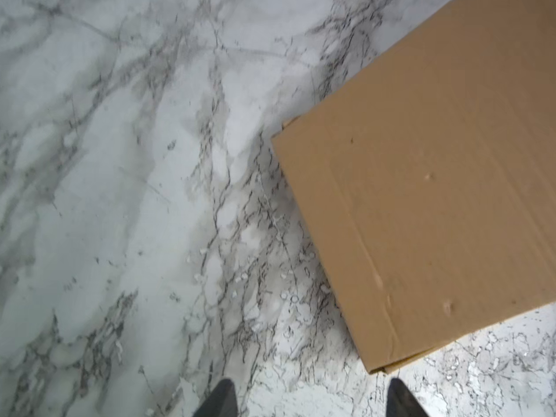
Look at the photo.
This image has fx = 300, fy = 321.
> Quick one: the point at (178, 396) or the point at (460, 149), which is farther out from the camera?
the point at (178, 396)
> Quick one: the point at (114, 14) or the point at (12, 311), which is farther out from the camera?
the point at (114, 14)
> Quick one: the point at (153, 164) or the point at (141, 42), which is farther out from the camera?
the point at (141, 42)
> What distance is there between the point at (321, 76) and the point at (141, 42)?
15.9 cm
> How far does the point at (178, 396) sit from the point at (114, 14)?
30.0 cm
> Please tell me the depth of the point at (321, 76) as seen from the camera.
25.8 cm
